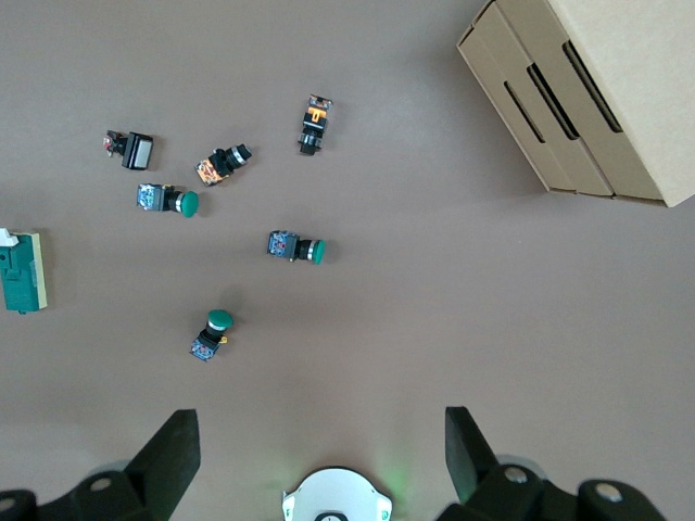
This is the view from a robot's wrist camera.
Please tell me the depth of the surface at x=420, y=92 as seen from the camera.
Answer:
The depth of the surface at x=420, y=92 is 57.8 centimetres.
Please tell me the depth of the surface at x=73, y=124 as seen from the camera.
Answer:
The depth of the surface at x=73, y=124 is 60.6 centimetres.
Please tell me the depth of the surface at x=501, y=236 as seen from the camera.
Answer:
The depth of the surface at x=501, y=236 is 61.7 centimetres.
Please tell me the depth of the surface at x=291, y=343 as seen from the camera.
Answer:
The depth of the surface at x=291, y=343 is 66.7 centimetres.
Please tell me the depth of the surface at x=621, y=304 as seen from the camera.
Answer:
The depth of the surface at x=621, y=304 is 63.2 centimetres.
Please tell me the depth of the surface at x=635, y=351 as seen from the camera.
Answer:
The depth of the surface at x=635, y=351 is 64.7 centimetres.
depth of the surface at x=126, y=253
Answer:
The range from the camera to the surface at x=126, y=253 is 64.6 centimetres.
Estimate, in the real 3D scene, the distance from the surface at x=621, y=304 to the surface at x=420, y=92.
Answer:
The distance separating the surface at x=621, y=304 and the surface at x=420, y=92 is roughly 43.6 centimetres.
